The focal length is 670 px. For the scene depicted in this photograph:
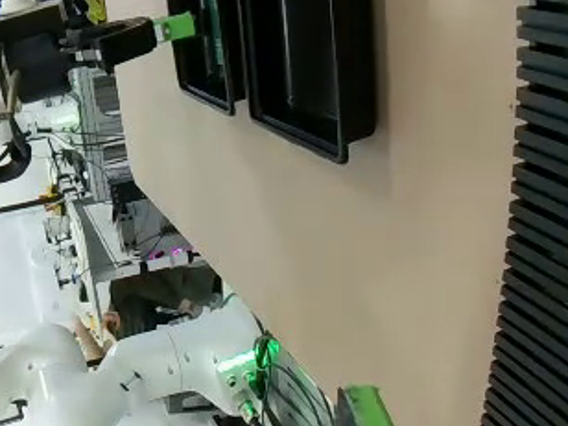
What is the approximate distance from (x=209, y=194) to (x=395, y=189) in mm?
376

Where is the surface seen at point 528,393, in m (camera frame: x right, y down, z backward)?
(0.112, 0.080, -0.283)

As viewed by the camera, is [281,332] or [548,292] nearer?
[548,292]

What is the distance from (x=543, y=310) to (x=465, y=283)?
0.08 metres

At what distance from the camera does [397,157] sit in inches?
15.12

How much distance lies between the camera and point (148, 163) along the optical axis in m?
0.97

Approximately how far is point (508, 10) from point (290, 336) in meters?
0.39

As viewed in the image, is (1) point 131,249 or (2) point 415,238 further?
(1) point 131,249

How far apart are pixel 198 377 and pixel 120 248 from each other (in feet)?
7.47

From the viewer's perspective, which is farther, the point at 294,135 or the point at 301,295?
the point at 301,295

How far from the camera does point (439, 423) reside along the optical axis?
0.39m

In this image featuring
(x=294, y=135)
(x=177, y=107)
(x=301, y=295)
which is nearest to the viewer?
(x=294, y=135)

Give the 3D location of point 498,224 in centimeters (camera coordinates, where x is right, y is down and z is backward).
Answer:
(10.5, 0.5, -31.5)

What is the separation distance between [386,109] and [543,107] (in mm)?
145

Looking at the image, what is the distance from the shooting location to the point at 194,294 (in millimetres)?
3245

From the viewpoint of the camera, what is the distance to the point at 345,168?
1.453 feet

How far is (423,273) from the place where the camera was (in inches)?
15.18

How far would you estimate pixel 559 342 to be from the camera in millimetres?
261

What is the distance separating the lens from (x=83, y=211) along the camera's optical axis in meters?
2.78

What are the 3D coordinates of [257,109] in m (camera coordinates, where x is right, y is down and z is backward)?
(-0.019, -0.076, -0.487)

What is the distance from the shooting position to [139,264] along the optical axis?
2.82 meters

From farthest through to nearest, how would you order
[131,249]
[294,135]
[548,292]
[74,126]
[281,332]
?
[131,249]
[74,126]
[281,332]
[294,135]
[548,292]

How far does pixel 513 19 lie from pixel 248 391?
891mm
